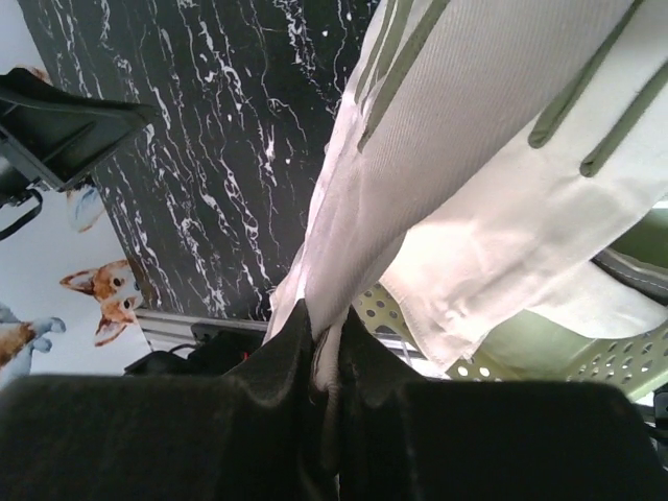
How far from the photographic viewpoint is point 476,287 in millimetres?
286

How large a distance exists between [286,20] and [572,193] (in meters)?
0.28

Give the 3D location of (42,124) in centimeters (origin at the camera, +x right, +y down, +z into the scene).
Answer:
(-21.8, -9.7, 30.2)

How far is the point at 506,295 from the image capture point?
10.51 inches

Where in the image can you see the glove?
[470, 125]

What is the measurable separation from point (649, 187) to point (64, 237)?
836mm

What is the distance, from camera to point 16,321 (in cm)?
67.2

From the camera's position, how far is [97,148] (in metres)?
0.32

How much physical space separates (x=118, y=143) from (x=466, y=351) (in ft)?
1.03

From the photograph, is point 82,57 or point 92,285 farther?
point 92,285

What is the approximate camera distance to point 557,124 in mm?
216

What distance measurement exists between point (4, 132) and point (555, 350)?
443mm

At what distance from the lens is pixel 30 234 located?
69.4 cm

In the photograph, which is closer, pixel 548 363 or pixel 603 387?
pixel 603 387

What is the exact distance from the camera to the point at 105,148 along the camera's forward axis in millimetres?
326

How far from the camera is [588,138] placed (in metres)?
0.21

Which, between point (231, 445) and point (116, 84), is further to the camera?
point (116, 84)

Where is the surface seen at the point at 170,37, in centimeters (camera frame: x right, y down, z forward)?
(-18.5, -24.6, 45.6)
